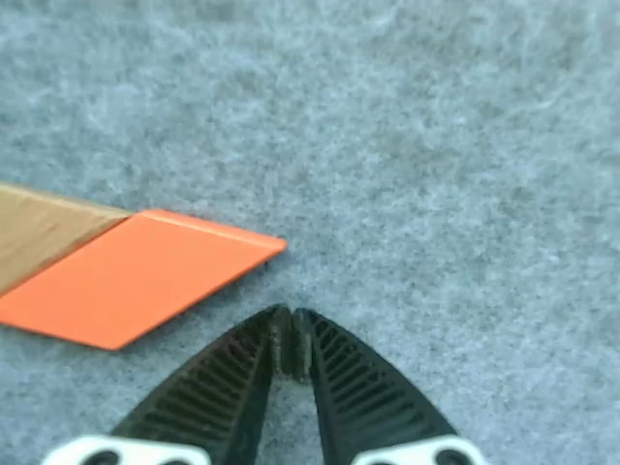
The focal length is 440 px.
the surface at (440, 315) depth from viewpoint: 119 mm
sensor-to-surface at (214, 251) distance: 102 mm
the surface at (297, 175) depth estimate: 110 mm
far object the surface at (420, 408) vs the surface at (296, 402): the surface at (296, 402)
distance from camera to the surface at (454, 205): 113 mm
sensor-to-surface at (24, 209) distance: 99 mm
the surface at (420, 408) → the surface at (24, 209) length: 96 mm
